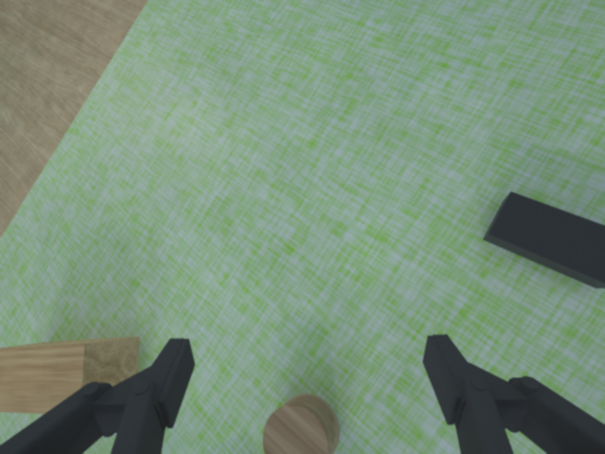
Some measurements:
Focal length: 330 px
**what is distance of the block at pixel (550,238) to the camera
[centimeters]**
15.9 centimeters

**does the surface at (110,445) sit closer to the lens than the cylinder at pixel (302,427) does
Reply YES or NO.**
NO

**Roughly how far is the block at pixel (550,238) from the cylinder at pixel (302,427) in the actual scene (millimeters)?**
158 millimeters

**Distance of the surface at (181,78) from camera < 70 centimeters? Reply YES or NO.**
YES

